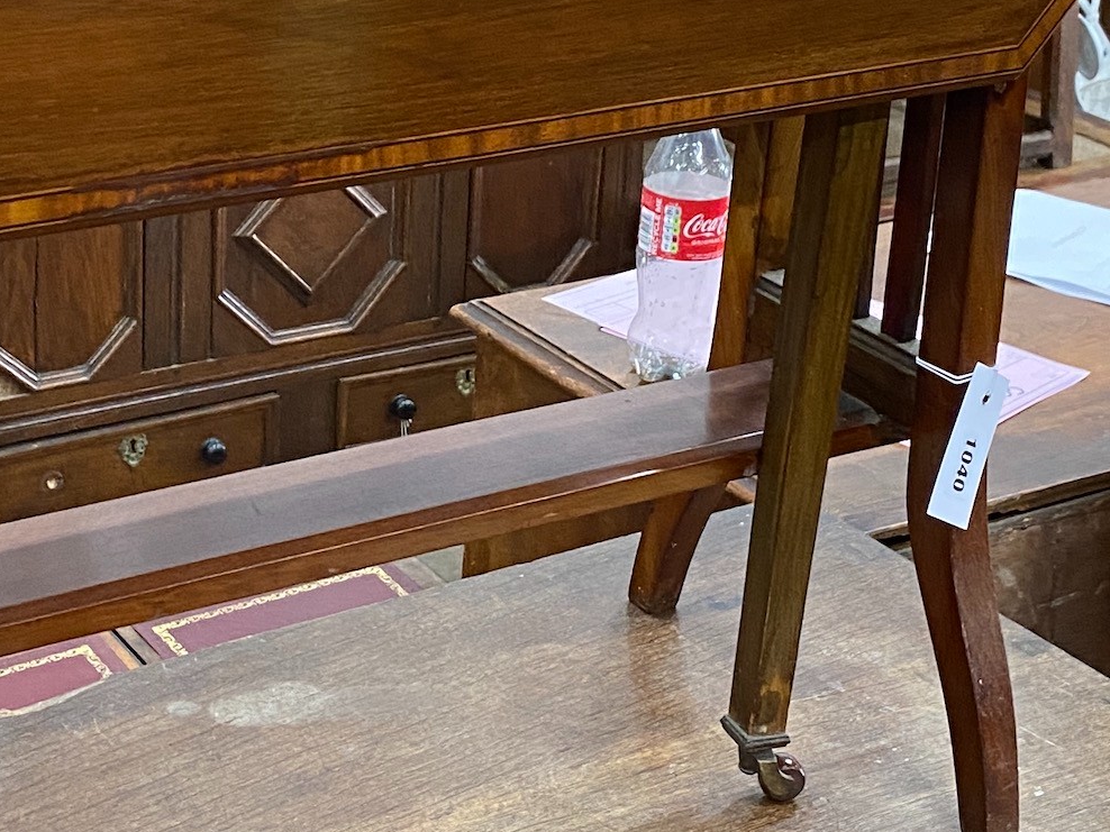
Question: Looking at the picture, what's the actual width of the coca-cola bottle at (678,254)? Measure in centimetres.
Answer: about 5.5 cm

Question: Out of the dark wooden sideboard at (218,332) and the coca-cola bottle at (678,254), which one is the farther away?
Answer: the dark wooden sideboard

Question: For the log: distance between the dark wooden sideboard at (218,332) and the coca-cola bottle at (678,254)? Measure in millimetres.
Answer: about 855 mm

